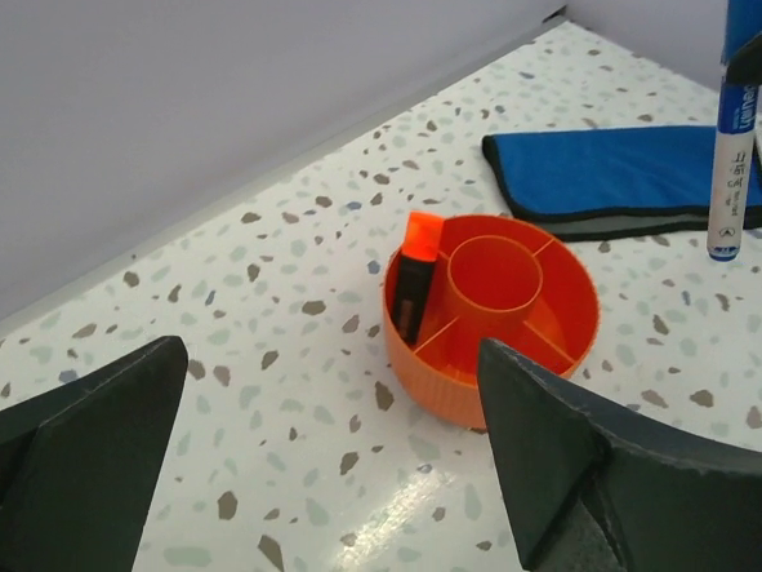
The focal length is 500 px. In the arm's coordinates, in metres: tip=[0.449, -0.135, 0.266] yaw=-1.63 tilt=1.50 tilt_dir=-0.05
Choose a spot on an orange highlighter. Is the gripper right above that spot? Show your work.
Orange highlighter: pixel (414, 270)
Going straight down, the gripper lands at: (350, 523)
Offset right in the image ≈ 0.049 m
Offset up in the image ≈ 0.152 m
Image right, in the arm's axes = (cos(yaw), sin(yaw)) = (cos(-1.63), sin(-1.63)) = (-0.059, -0.998)
Image up, in the arm's axes = (-sin(yaw), cos(yaw)) = (0.998, -0.059)
Move = offset right · image right + offset up · image up = 0.049 · (-0.059, -0.998) + 0.152 · (0.998, -0.059) = (0.149, -0.058) m
Target = tip + move = (0.449, -0.135) + (0.149, -0.058) = (0.598, -0.193) m
Distance to move = √(0.149² + (-0.058)²) = 0.160 m
Lined up (within 0.02 m)? 0.160 ≥ 0.02, so no
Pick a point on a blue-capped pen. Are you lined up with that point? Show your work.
Blue-capped pen: pixel (729, 145)
Going straight down, the gripper lands at: (350, 523)
Offset right in the image ≈ 0.186 m
Offset up in the image ≈ 0.119 m
Image right, in the arm's axes = (cos(yaw), sin(yaw)) = (cos(-1.63), sin(-1.63)) = (-0.059, -0.998)
Image up, in the arm's axes = (-sin(yaw), cos(yaw)) = (0.998, -0.059)
Move = offset right · image right + offset up · image up = 0.186 · (-0.059, -0.998) + 0.119 · (0.998, -0.059) = (0.108, -0.193) m
Target = tip + move = (0.449, -0.135) + (0.108, -0.193) = (0.557, -0.328) m
Distance to move = √(0.108² + (-0.193)²) = 0.221 m
Lined up (within 0.02 m)? 0.221 ≥ 0.02, so no
